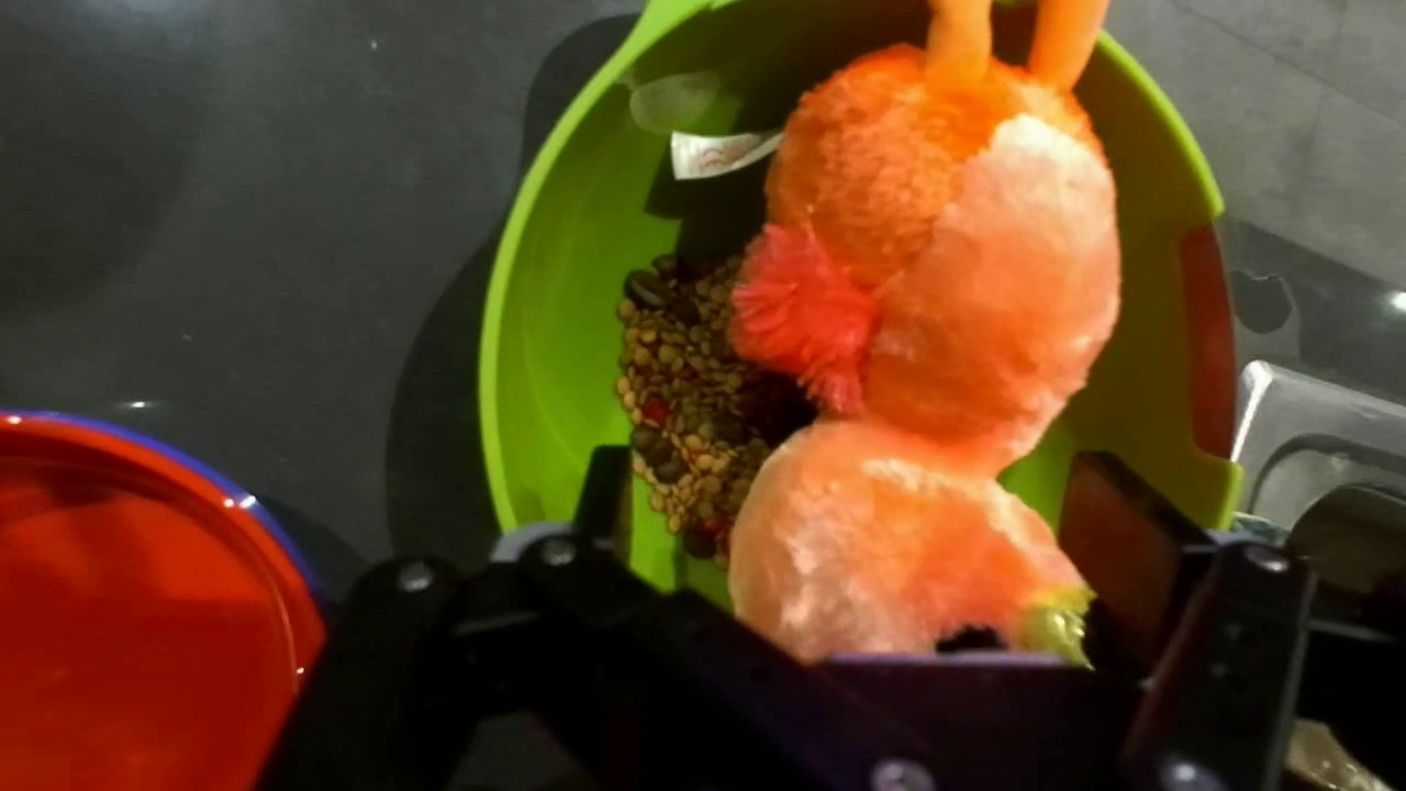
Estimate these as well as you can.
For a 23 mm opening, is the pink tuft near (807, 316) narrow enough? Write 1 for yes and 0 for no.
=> 0
